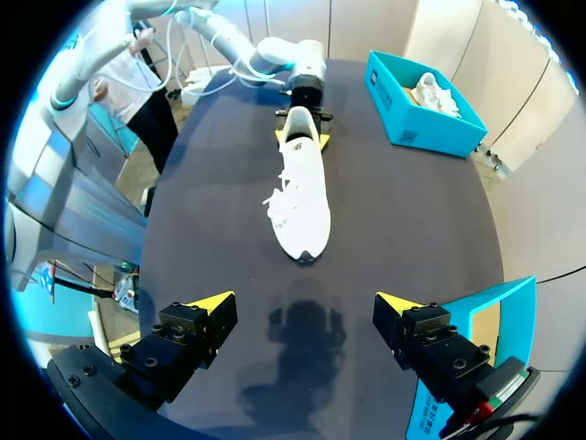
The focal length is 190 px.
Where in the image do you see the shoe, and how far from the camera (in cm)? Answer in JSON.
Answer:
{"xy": [302, 183], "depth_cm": 31.1}

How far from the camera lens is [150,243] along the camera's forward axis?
36.1 cm

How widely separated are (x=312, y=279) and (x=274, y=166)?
0.850 feet

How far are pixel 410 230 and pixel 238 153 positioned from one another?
439mm

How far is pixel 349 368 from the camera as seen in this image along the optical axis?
280 millimetres

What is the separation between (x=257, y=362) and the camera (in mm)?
285

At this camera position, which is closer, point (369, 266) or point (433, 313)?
point (433, 313)

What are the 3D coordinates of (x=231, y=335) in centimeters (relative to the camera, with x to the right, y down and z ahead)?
(-14.1, 20.8, 30.2)

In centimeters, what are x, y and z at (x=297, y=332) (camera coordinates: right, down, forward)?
(-1.6, 19.0, 30.7)

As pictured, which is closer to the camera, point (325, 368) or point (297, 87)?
point (325, 368)

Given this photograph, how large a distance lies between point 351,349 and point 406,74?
0.891m

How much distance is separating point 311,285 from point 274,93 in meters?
0.588

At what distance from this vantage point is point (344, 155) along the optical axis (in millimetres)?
430

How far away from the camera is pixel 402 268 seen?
13.44 inches

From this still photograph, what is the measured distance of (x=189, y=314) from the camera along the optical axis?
0.063 meters

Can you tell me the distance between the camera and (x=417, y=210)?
0.382m

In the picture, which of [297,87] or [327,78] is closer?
[297,87]

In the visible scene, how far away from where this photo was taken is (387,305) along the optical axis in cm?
8.7
